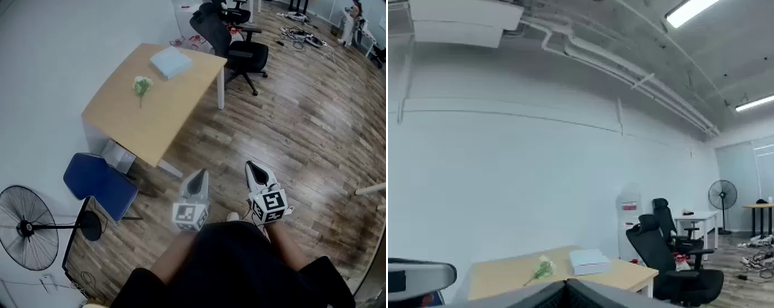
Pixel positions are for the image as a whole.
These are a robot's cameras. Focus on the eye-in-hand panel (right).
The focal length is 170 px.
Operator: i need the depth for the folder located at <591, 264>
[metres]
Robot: 0.86 metres
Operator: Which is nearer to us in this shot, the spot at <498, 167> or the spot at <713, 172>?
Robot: the spot at <498, 167>
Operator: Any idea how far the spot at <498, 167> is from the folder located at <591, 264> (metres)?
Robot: 1.13 metres
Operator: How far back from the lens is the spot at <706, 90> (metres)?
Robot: 3.83 metres
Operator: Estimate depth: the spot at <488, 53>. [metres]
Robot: 1.78 metres
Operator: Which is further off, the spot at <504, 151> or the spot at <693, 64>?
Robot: the spot at <693, 64>
